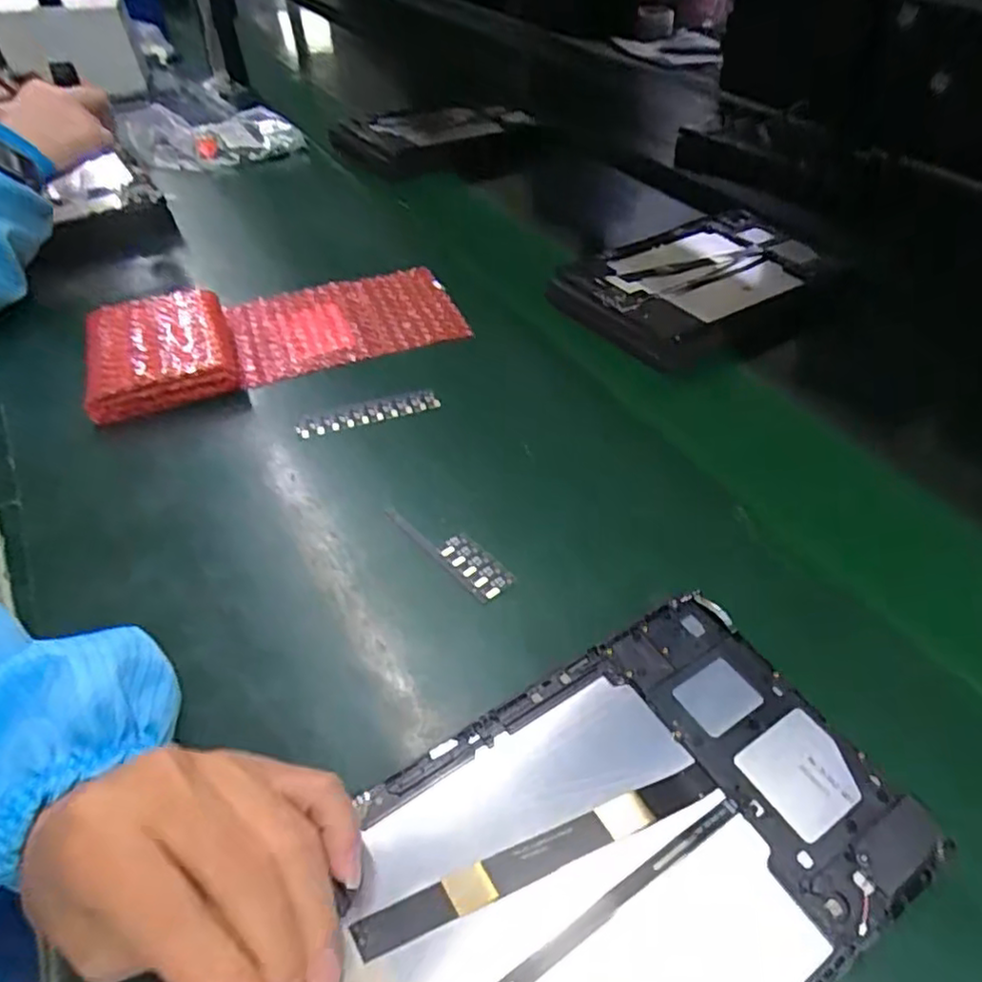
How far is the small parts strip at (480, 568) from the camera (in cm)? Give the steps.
Opposite edges: (446, 540), (503, 593)
True span ≈ 4.4 cm
Span in the image = √((503 - 446)² + (593 - 540)²) = 78 px
Focal length ≈ 670 px
Depth = focal length × true span / span in the image = 670 × 4.4 / 78 = 37.8 cm
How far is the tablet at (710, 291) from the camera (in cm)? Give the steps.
Opposite edges: (547, 293), (837, 271)
True span ≈ 26.5 cm
Span in the image = √((837 - 547)² + (293 - 271)²) = 291 px
Depth = focal length × true span / span in the image = 670 × 26.5 / 291 = 61.0 cm
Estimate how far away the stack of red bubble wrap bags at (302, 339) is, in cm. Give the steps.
Opposite edges: (84, 385), (451, 298)
True span ≈ 30.2 cm
Span in the image = √((451 - 84)² + (385 - 298)²) = 377 px
Depth = focal length × true span / span in the image = 670 × 30.2 / 377 = 53.7 cm
